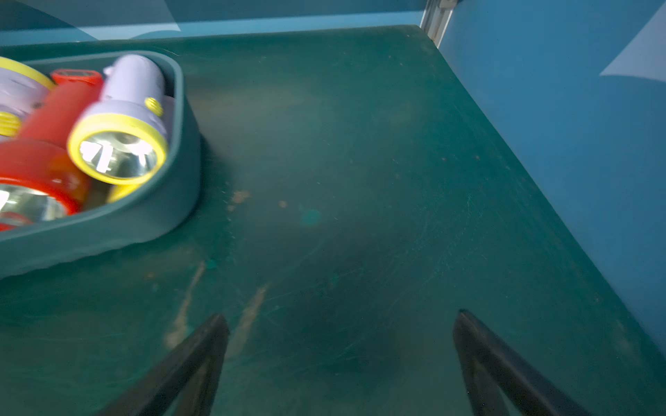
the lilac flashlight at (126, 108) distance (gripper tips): 7.3in
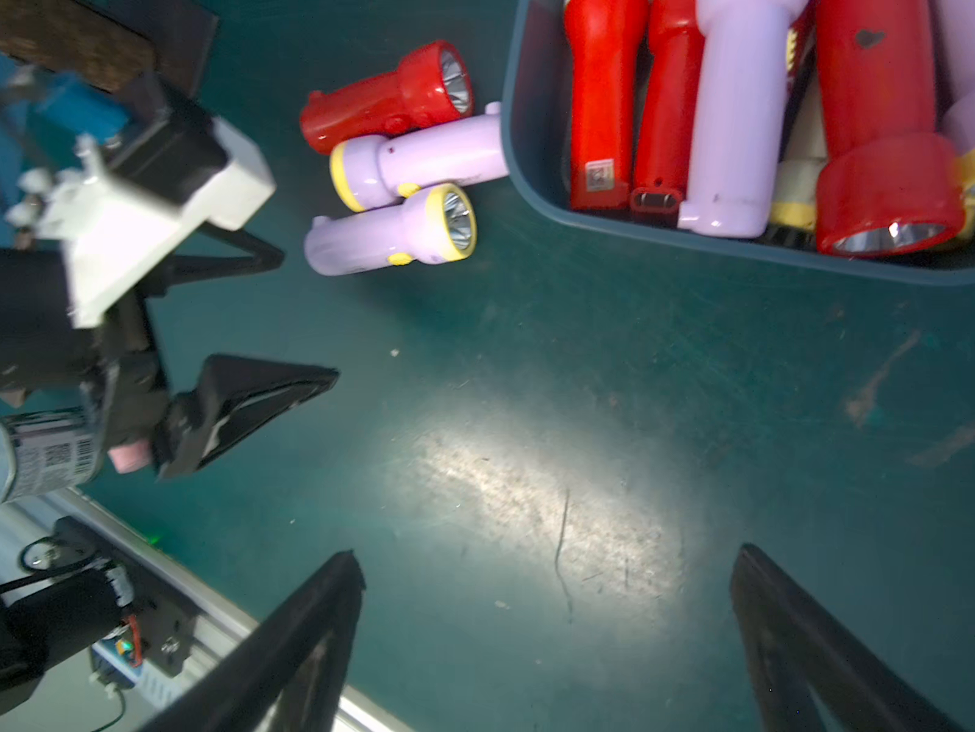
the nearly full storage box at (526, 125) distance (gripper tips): 8.4in
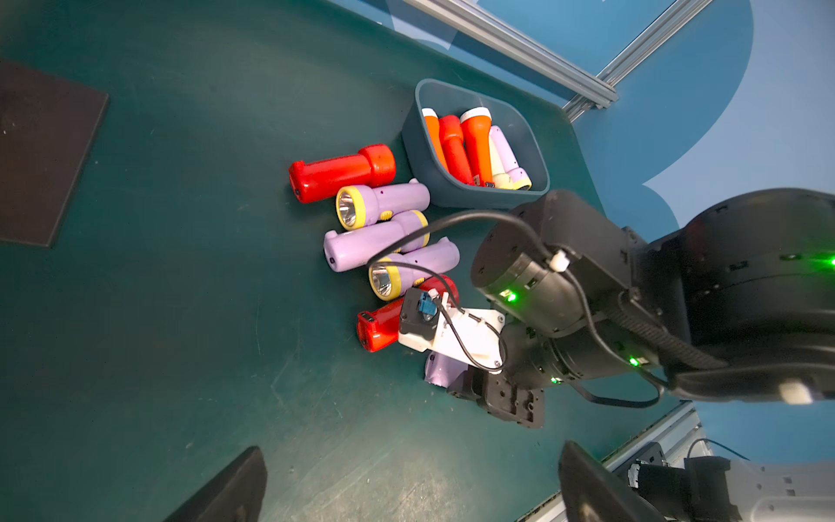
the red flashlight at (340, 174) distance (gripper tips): 11.2in
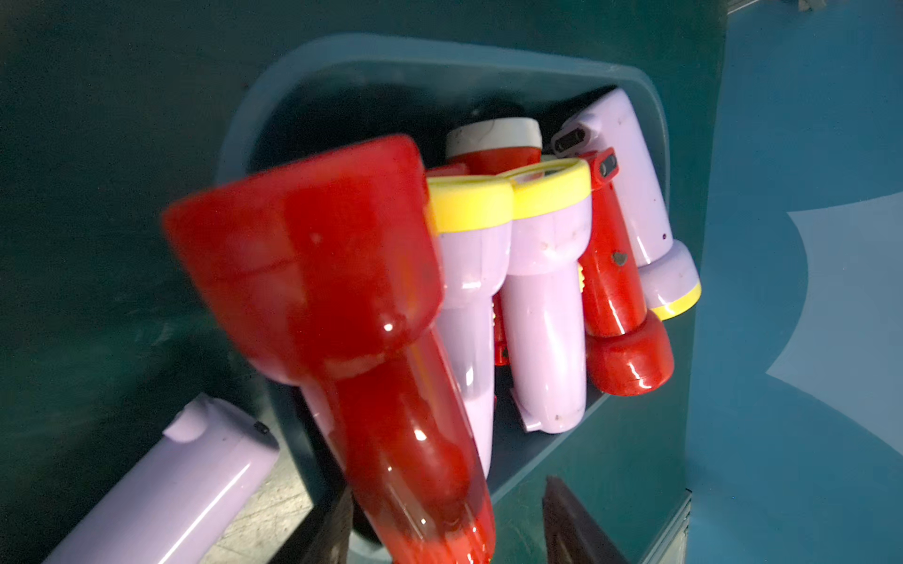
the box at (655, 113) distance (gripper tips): 8.1in
